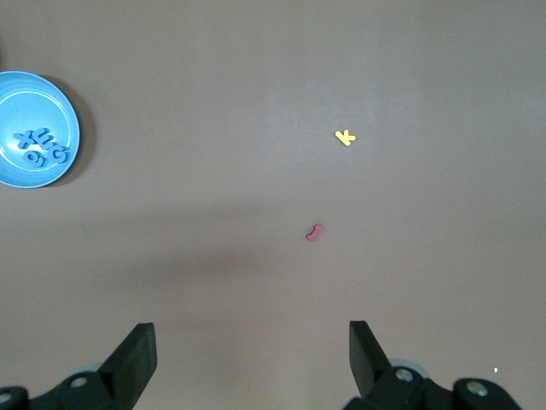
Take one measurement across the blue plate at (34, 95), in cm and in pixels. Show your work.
True size ≈ 18.8 cm
Edge pixels: (40, 76), (40, 186)
Apparent size = 186 − 76 = 110 px
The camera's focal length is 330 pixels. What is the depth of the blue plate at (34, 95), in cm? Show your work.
Depth = focal length × true size / apparent size = 330 × 18.8 / 110 = 56.4 cm
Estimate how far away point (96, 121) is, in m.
0.589
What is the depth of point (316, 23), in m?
0.574
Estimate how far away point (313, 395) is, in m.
0.667
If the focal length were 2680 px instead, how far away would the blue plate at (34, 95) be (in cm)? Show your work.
Depth = focal length × true size / apparent size = 2680 × 18.8 / 110 = 458.0 cm
